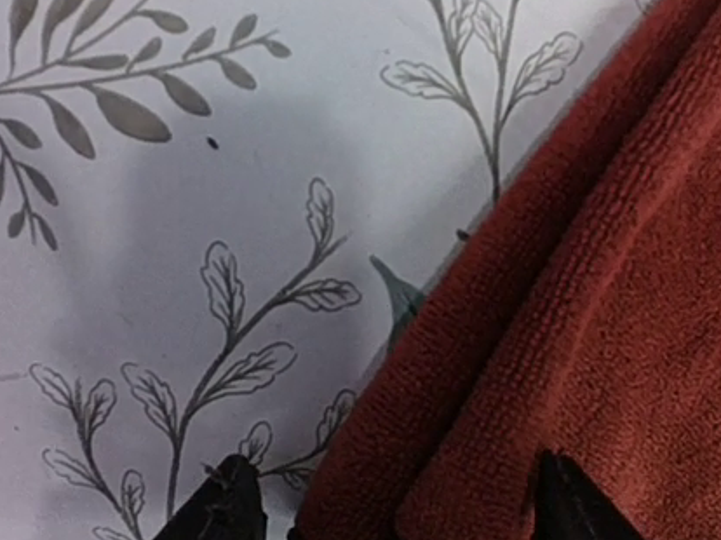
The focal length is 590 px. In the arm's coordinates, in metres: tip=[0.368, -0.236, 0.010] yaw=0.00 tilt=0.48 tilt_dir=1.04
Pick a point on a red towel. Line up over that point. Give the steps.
Red towel: pixel (702, 305)
Where the gripper would land: (399, 485)
Error right in the picture ≈ 0.059 m
Error up in the picture ≈ 0.028 m
Picture right, in the arm's axes = (cos(yaw), sin(yaw)) = (cos(0.00), sin(0.00)) = (1.000, 0.000)
Picture up, in the arm's axes = (-sin(yaw), cos(yaw)) = (0.000, 1.000)
Move = error right × picture right + error up × picture up = 0.059 × (1.000, 0.000) + 0.028 × (0.000, 1.000) = (0.059, 0.028) m
Goal = tip + move = (0.368, -0.236) + (0.059, 0.028) = (0.427, -0.208) m
Length of the move = √(0.059² + 0.028²) = 0.065 m
Already lined up (within 0.02 m)? 0.065 ≥ 0.02, so no
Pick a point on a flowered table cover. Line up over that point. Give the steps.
Flowered table cover: pixel (211, 49)
Where the gripper would land: (399, 485)
Error right in the picture ≈ -0.029 m
Error up in the picture ≈ 0.074 m
Picture right, in the arm's axes = (cos(yaw), sin(yaw)) = (cos(0.00), sin(0.00)) = (1.000, 0.000)
Picture up, in the arm's axes = (-sin(yaw), cos(yaw)) = (0.000, 1.000)
Move = error right × picture right + error up × picture up = -0.029 × (1.000, 0.000) + 0.074 × (0.000, 1.000) = (-0.029, 0.074) m
Goal = tip + move = (0.368, -0.236) + (-0.029, 0.074) = (0.339, -0.162) m
Length of the move = √((-0.029)² + 0.074²) = 0.079 m
Already lined up (within 0.02 m)? 0.079 ≥ 0.02, so no
